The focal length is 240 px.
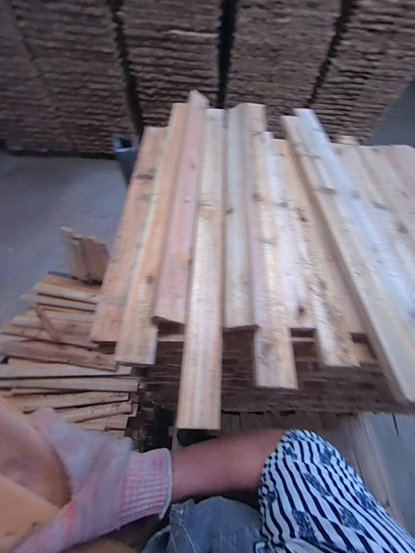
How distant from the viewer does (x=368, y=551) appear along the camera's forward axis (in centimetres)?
14.1

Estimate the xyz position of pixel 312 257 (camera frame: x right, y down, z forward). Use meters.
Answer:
(0.168, -0.031, 0.383)

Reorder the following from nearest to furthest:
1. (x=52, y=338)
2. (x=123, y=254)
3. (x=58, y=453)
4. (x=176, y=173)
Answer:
(x=58, y=453) < (x=123, y=254) < (x=176, y=173) < (x=52, y=338)

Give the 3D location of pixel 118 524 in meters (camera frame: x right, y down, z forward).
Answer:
(-0.091, 0.254, 0.243)

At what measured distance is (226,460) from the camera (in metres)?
0.30

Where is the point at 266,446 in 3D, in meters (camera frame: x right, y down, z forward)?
(0.076, 0.221, 0.310)

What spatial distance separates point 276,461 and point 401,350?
0.659ft

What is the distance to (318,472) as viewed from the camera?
24.1cm

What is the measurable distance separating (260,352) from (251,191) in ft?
0.91

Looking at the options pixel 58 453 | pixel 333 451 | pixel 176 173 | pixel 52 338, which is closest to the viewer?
pixel 58 453

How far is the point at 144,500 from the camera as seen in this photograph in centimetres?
25.7

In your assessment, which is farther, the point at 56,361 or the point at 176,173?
the point at 56,361

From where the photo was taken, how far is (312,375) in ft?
1.68

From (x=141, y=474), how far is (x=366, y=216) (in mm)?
514

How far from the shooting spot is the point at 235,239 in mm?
362

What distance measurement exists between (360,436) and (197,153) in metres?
1.49

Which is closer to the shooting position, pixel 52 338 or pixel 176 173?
pixel 176 173

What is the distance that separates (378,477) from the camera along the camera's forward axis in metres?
1.09

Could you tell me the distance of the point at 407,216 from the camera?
0.45m

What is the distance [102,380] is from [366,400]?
3.010ft

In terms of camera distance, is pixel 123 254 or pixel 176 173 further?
pixel 176 173

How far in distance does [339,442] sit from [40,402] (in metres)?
1.39

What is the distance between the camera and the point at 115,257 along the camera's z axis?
36.8 cm
